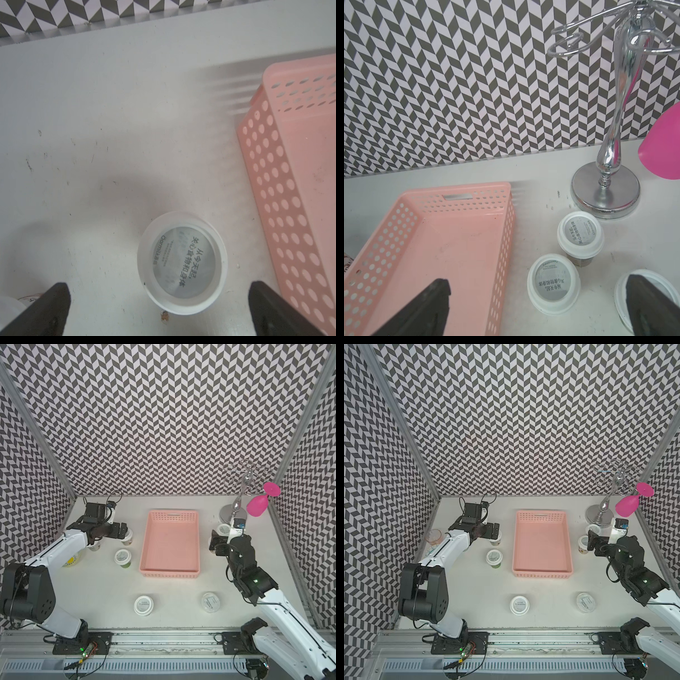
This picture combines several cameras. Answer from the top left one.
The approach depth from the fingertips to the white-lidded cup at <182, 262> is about 44 millimeters.
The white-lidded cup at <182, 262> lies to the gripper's right.
